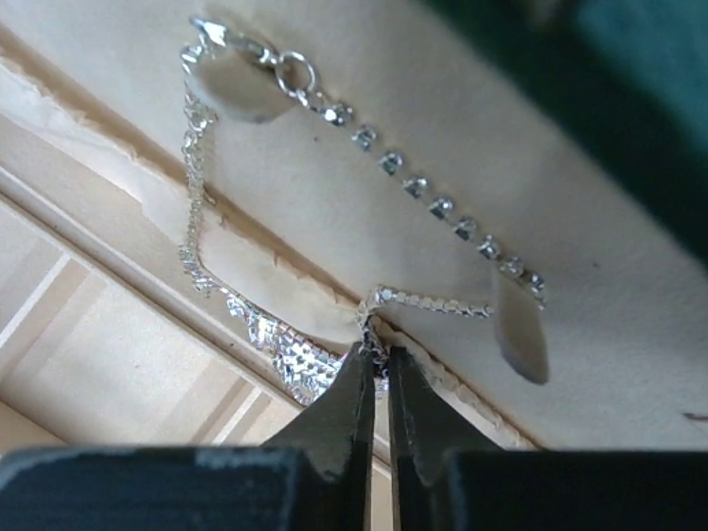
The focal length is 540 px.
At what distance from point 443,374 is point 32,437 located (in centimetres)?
17.3

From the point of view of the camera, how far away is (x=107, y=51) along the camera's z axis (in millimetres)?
92

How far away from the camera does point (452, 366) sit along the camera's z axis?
13.1 cm

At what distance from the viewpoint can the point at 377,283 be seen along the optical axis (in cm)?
11.3

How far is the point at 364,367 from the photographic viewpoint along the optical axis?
0.408ft

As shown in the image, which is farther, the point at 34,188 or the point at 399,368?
the point at 34,188

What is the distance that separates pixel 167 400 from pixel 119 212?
0.09 metres

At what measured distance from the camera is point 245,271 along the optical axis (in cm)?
14.2

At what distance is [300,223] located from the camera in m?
0.11

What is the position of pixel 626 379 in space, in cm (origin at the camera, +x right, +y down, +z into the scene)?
(4.2, 1.8, 8.0)

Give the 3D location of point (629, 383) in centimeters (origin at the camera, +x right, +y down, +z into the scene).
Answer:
(4.3, 1.9, 8.0)

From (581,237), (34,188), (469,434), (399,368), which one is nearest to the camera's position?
(581,237)

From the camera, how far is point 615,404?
0.09 meters

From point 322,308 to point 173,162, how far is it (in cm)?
5.0

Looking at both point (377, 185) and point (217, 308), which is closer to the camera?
point (377, 185)

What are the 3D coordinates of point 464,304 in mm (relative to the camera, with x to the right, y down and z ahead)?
(19, 7, 92)

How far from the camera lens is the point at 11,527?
0.03m

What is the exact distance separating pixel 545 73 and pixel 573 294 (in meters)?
0.03

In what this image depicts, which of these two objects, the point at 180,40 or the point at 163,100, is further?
the point at 163,100

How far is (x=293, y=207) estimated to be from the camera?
103mm

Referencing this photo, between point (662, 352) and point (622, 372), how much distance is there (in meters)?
0.01

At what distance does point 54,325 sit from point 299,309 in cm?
12.8

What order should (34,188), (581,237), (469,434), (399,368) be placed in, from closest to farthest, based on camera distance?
(581,237)
(469,434)
(399,368)
(34,188)
